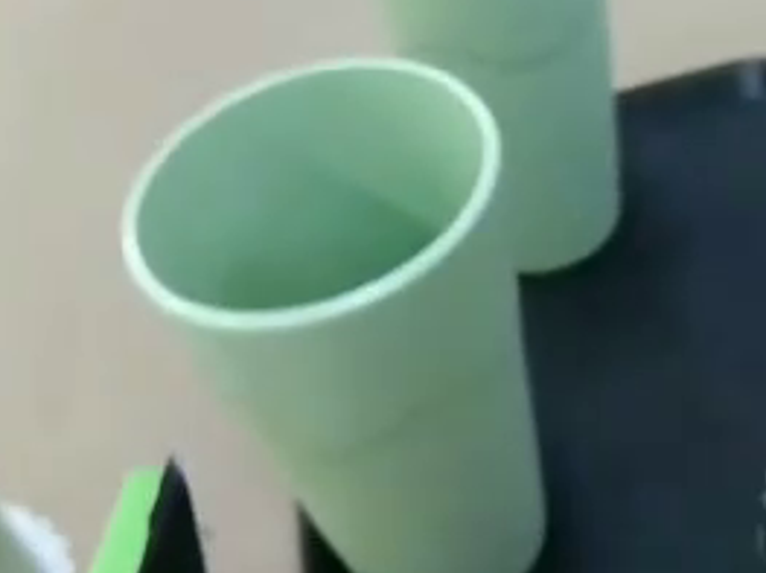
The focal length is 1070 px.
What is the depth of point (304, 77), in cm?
26.9
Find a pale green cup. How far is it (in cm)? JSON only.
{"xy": [316, 231], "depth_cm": 29.0}
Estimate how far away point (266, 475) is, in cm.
36.9
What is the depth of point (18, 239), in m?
0.508
